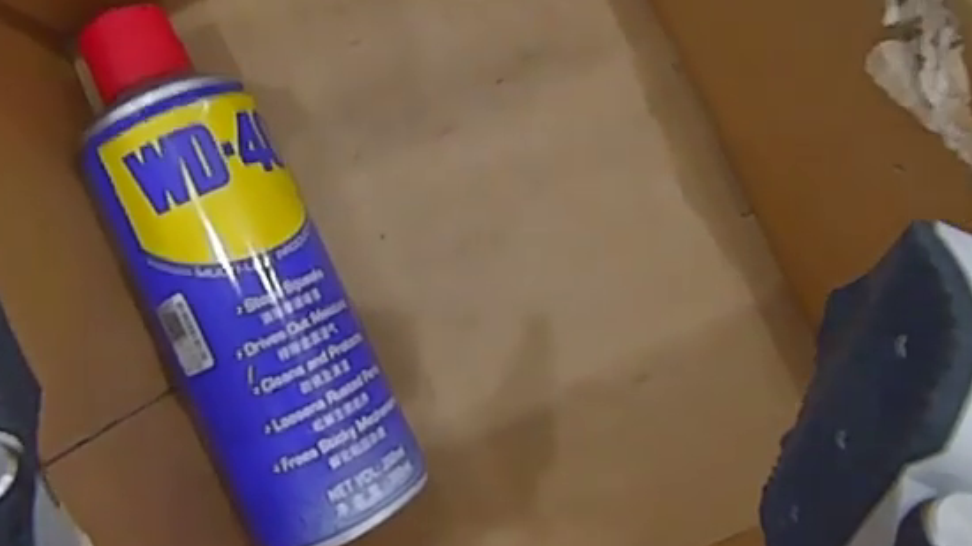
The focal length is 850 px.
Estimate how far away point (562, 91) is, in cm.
32.7
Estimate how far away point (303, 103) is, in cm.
33.0
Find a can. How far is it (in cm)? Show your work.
Position in the image: (318, 458)
Edges: (109, 11), (355, 537)
Apparent size = √((355 - 109)² + (537 - 11)²) = 581 px
True size ≈ 19.1 cm
Distance from the camera = focal length · true size / apparent size = 850 · 19.1 / 581 = 27.9 cm
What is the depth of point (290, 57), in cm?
33.0
